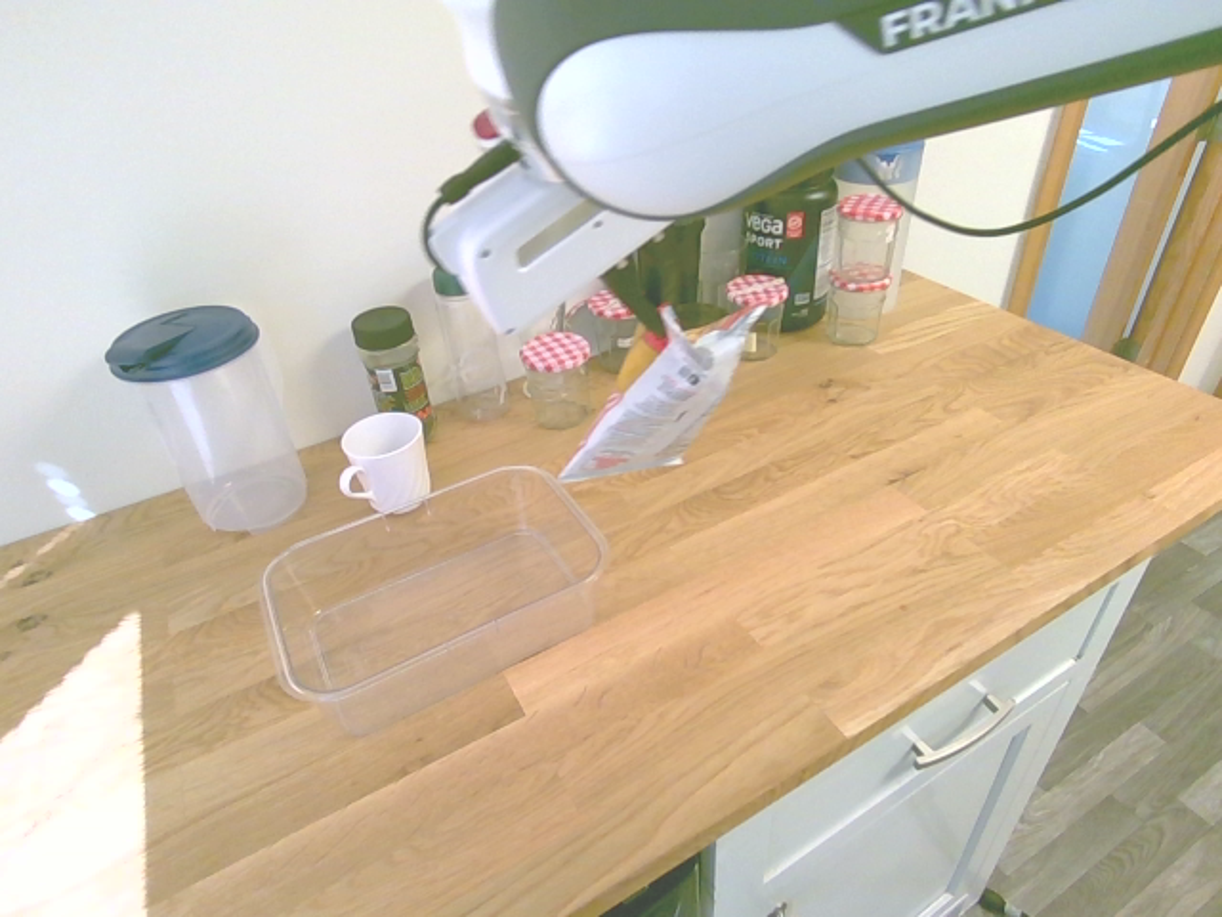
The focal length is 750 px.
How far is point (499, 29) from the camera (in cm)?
30.2
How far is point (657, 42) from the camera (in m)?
0.194
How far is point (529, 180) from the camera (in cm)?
37.6
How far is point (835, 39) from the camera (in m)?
0.188
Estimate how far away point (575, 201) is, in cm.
39.5
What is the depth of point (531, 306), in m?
0.426
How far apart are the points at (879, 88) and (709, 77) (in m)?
0.045
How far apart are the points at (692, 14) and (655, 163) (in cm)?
4.1
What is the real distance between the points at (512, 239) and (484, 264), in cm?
1.9
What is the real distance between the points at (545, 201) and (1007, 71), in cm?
23.4
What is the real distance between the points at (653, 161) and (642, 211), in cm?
2.7
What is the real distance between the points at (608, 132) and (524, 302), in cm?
21.0
